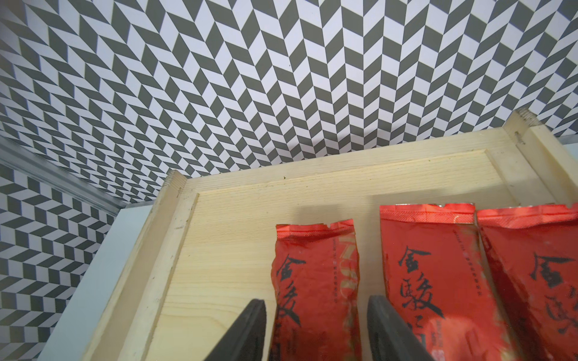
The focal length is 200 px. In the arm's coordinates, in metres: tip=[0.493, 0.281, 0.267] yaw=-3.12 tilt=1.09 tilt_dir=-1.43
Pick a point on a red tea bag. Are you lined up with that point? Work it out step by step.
Red tea bag: pixel (316, 265)
Going straight down, the gripper lands at: (302, 302)
Gap right in the image ≈ 0.007 m
Gap up in the image ≈ 0.015 m
Image right, in the arm's axes = (cos(yaw), sin(yaw)) = (cos(-3.12), sin(-3.12)) = (-1.000, -0.022)
Image up, in the arm's axes = (-sin(yaw), cos(yaw)) = (0.022, -1.000)
Move = gap right · image right + gap up · image up = 0.007 · (-1.000, -0.022) + 0.015 · (0.022, -1.000) = (-0.007, -0.015) m
Target = tip + move = (0.493, 0.281) + (-0.007, -0.015) = (0.486, 0.266) m
Distance to move = √((-0.007)² + (-0.015)²) = 0.017 m
Lined up (within 0.02 m)? 0.017 < 0.02, so yes
